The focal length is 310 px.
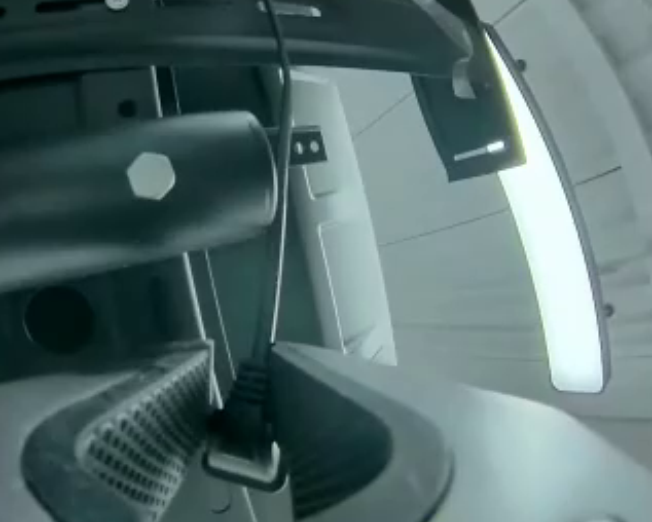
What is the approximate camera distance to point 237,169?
9.0 cm

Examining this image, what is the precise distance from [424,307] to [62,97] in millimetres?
1914

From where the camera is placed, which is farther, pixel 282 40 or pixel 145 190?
pixel 282 40

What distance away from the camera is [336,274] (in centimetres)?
30.6

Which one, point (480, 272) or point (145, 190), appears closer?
point (145, 190)

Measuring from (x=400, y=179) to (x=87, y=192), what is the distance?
176.5cm

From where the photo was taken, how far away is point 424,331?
6.242 ft

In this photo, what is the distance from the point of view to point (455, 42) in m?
0.235

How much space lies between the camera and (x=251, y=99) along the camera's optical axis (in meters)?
0.238

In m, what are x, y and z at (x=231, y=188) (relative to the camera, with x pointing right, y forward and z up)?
(-0.028, 0.089, 0.022)

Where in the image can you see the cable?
(288,89)

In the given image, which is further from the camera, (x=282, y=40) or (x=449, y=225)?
(x=449, y=225)

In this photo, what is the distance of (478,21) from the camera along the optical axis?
0.276 m

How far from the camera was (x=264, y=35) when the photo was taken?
13.7cm

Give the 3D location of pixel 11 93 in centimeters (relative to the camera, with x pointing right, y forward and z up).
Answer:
(-13.1, 7.5, 6.7)

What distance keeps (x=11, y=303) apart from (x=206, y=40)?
0.501 feet

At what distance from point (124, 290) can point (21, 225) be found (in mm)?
63

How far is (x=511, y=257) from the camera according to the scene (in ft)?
4.458
